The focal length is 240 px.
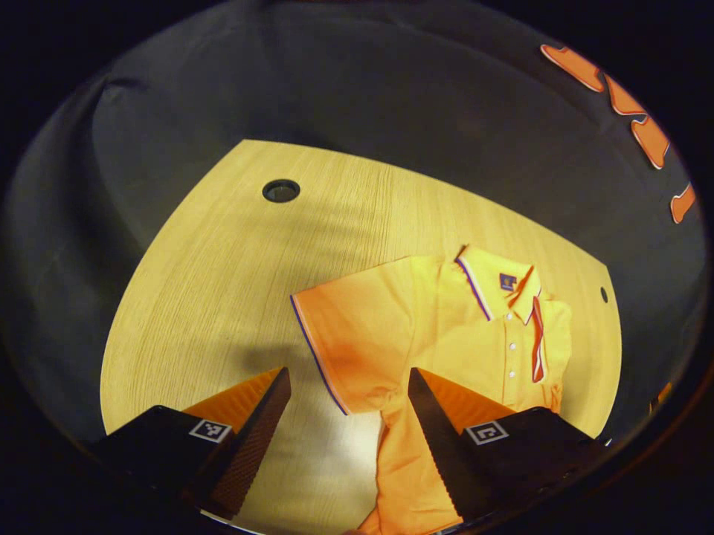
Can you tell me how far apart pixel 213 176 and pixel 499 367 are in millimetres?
518

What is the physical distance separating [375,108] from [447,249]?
0.26 meters

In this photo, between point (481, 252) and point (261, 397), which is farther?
point (481, 252)

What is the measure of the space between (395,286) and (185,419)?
9.42 inches

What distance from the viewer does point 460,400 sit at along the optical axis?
0.10 m

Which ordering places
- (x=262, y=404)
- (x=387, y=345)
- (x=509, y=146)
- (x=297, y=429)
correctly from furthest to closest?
(x=509, y=146) → (x=387, y=345) → (x=297, y=429) → (x=262, y=404)

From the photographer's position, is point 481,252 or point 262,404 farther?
point 481,252

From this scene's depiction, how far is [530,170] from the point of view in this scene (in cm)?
31.2

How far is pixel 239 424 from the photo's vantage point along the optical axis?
0.231 feet

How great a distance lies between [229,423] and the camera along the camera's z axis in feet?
0.23

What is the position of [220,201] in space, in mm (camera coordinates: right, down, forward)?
(-187, -105, 278)

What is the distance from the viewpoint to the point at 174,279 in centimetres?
20.5

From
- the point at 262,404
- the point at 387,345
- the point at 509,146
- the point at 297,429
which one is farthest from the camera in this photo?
the point at 509,146

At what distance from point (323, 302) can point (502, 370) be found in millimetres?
247

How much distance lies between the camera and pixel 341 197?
0.33 m

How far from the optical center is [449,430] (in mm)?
73

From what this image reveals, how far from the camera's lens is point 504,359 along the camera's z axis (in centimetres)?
24.5

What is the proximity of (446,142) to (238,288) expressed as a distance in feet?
1.24

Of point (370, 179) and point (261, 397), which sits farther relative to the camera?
point (370, 179)

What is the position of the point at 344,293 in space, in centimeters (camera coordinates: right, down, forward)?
(-1.3, 3.0, 24.6)

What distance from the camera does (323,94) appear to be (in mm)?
257

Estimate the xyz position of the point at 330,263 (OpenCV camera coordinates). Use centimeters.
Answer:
(-2.9, -0.5, 26.0)

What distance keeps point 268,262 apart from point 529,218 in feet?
1.77
